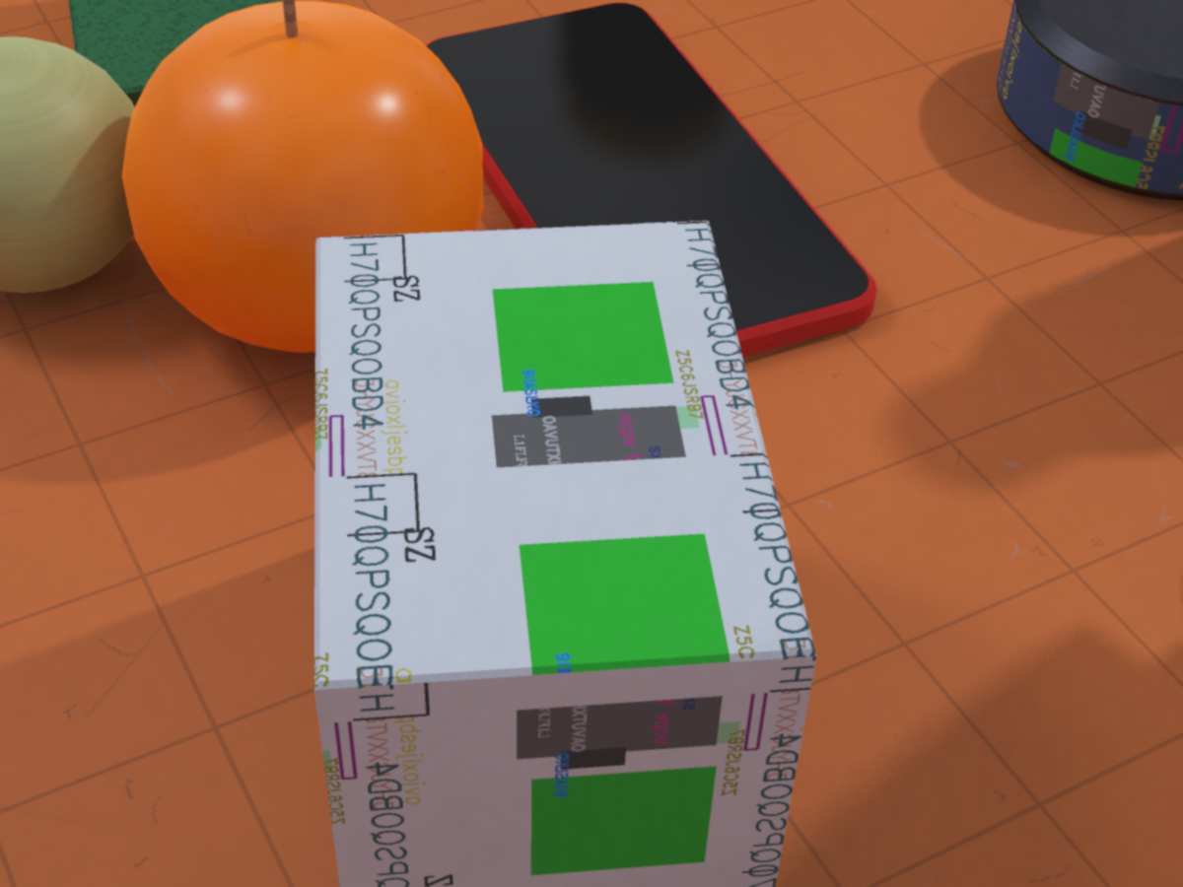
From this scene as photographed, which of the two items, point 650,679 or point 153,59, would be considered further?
point 153,59

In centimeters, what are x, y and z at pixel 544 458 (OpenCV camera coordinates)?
(-0.7, 0.2, 27.6)

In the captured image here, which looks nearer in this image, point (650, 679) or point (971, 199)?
point (650, 679)

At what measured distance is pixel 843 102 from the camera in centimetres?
48.5

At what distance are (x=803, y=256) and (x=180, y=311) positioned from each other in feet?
0.48

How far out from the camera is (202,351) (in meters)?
0.41

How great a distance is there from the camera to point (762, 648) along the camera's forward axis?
9.88 inches

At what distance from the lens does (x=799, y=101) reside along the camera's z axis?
0.49 m

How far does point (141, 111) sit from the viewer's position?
37.5cm

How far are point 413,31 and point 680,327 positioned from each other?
0.24 meters

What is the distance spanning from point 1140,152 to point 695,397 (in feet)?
0.68

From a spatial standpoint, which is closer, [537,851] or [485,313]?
[537,851]

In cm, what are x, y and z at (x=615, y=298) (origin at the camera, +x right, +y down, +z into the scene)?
(0.4, -2.4, 30.4)

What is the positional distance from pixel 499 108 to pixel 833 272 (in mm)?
102

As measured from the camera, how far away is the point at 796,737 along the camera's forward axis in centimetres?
26.4

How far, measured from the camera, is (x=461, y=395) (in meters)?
0.29

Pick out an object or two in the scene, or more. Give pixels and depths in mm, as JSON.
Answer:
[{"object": "phone", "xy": [650, 156], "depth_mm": 451}]

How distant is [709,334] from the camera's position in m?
0.30
